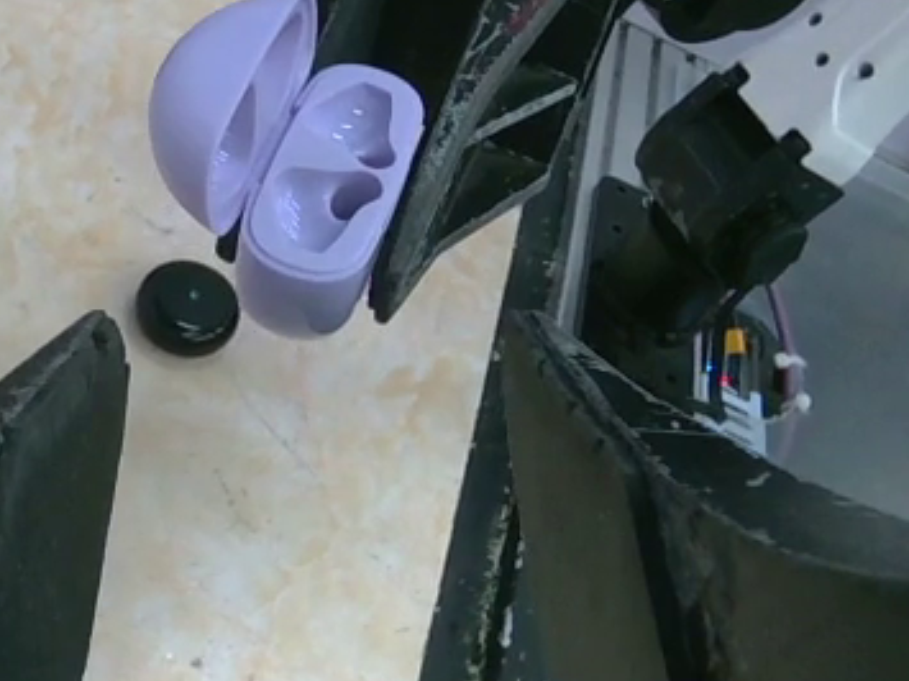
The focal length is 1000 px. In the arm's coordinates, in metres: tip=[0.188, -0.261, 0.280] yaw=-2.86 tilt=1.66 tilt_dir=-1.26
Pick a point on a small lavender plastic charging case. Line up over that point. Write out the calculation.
Small lavender plastic charging case: pixel (300, 157)
Where the gripper would land: (316, 337)
Offset right in the image ≈ -0.007 m
Offset up in the image ≈ 0.023 m
Image right, in the arm's axes = (cos(yaw), sin(yaw)) = (cos(-2.86), sin(-2.86)) = (-0.961, -0.278)
Image up, in the arm's axes = (-sin(yaw), cos(yaw)) = (0.278, -0.961)
Move = offset right · image right + offset up · image up = -0.007 · (-0.961, -0.278) + 0.023 · (0.278, -0.961) = (0.013, -0.020) m
Target = tip + move = (0.188, -0.261) + (0.013, -0.020) = (0.201, -0.281) m
Distance to move = √(0.013² + (-0.020)²) = 0.024 m
Lined up already (within 0.02 m)? 0.024 ≥ 0.02, so no
